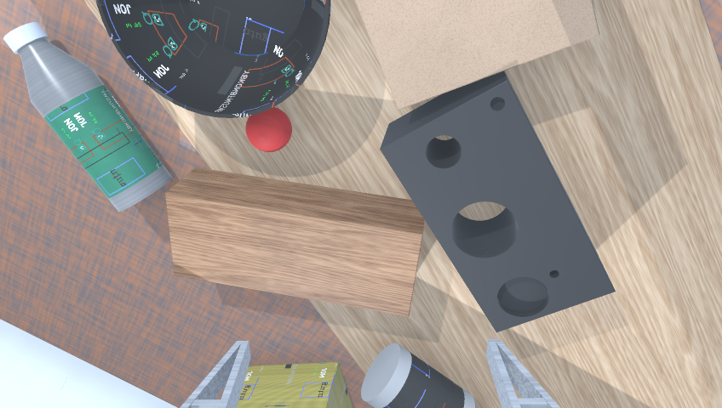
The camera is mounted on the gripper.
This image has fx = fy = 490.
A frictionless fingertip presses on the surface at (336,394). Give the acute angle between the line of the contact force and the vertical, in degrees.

Roughly 90 deg.

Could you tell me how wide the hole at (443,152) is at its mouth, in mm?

Roughly 27 mm.

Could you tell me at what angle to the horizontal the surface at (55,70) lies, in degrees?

Roughly 52 deg.

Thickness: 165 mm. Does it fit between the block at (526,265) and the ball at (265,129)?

No.

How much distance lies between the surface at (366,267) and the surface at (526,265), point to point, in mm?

Roughly 133 mm.

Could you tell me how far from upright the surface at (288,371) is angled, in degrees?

Roughly 0 deg.

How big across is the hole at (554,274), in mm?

Roughly 8 mm.

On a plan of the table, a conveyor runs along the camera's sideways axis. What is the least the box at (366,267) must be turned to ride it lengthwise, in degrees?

Roughly 5 deg.

